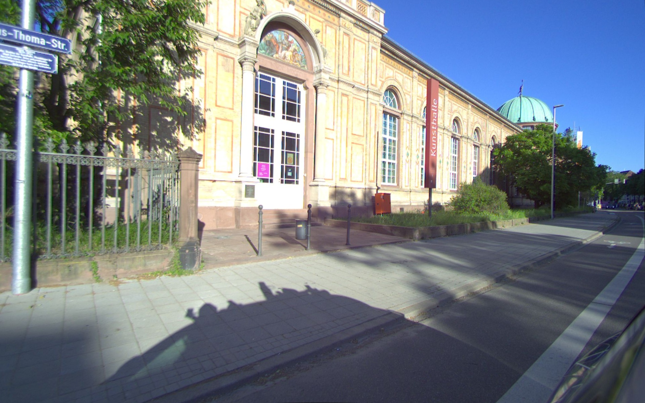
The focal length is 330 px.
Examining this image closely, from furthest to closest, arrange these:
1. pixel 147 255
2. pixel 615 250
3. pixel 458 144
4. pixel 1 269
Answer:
pixel 458 144 > pixel 615 250 > pixel 147 255 > pixel 1 269

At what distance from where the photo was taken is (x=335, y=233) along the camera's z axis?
10890 mm

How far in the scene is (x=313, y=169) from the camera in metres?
14.5

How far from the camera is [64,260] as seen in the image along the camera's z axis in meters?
4.85

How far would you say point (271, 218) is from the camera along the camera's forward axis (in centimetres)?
1229

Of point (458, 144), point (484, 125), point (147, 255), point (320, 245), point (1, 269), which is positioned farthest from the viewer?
point (484, 125)

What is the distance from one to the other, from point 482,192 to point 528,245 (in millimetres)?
9168

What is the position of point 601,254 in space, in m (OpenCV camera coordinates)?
(8.06, 1.55, 9.47)

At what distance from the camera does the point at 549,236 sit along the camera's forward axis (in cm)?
1254

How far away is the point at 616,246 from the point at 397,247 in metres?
8.05

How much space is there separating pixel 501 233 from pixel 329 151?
774 cm

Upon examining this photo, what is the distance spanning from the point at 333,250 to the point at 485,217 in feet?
33.0

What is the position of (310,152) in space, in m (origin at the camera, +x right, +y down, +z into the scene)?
(-0.34, -1.85, 14.33)

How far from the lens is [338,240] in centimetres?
938

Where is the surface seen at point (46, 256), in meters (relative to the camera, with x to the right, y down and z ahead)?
(-3.88, 0.80, 4.76)

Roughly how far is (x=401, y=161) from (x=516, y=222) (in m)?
7.07

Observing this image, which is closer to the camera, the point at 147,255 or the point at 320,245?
the point at 147,255

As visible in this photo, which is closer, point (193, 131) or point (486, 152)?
point (193, 131)

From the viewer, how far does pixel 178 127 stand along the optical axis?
418 inches

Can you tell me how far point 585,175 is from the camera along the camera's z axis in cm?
2900

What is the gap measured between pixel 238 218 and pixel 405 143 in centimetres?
1328

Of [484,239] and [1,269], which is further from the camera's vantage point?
[484,239]

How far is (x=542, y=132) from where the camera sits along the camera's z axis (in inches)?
1226
